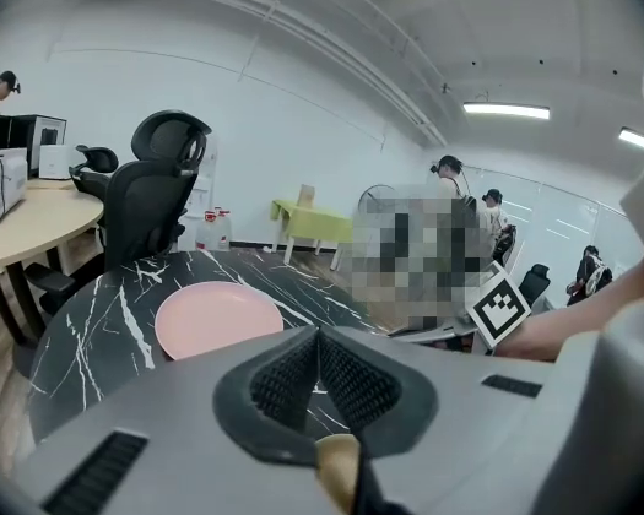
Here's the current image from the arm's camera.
* **the surface at column 207, row 205 distance from lens:** 6 ft
* **direct distance the surface at column 160, row 185–the surface at column 207, row 205:** 5 ft
* **the surface at column 194, row 195 camera range:** 5 ft
* **distance from camera to the surface at column 390, row 157:** 10 ft
* **estimated depth of the surface at column 274, row 82:** 5 ft
* **Euclidean distance the surface at column 420, row 82 to the surface at column 194, row 195:** 13 ft
* **distance from camera to the surface at column 420, row 82:** 7 ft
